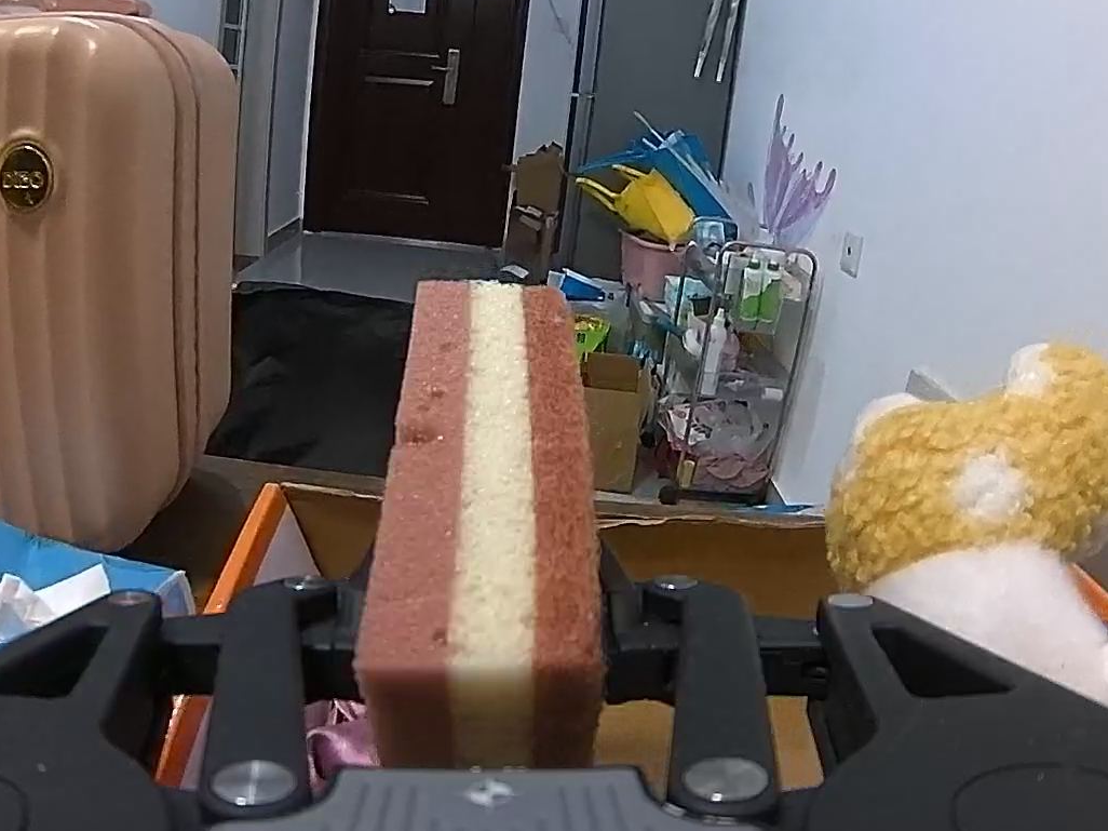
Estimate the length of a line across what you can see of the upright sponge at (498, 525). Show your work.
Real size: about 3.0 cm
Opposite edges: (377, 525), (596, 525)
Apparent size = 596 - 377 = 219 px
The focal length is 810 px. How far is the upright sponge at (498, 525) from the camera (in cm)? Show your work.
Depth = focal length * real size / apparent size = 810 * 3.0 / 219 = 11.1 cm
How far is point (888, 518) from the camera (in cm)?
16.9
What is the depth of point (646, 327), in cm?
245.1
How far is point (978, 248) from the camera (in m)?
1.155
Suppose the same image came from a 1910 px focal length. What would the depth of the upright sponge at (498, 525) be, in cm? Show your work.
Depth = focal length * real size / apparent size = 1910 * 3.0 / 219 = 26.2 cm
